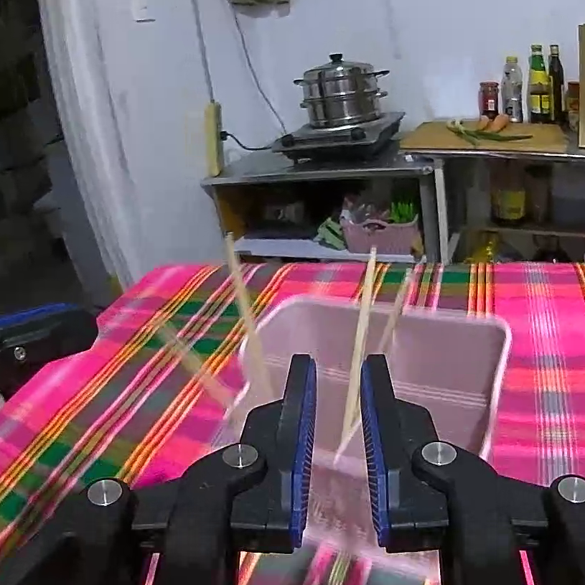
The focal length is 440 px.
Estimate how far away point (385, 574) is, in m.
0.225
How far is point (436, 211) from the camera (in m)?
1.146
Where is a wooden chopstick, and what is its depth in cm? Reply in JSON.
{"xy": [207, 380], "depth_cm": 43.3}
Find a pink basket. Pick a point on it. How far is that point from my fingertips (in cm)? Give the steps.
Where the fingertips would meet: pixel (338, 380), depth ≈ 12.9 cm
Pink basket: pixel (391, 238), depth ≈ 122.9 cm
Ahead = object depth − fingertip depth = 122.9 − 12.9 = 110.0 cm
Right of the fingertips ≈ 15.8 cm
Down from the fingertips ≈ -9.2 cm
Total distance = √(ahead² + right² + down²) = √(110.0² + 15.8² + (-9.2)²) = 111.5 cm
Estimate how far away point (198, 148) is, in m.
1.316
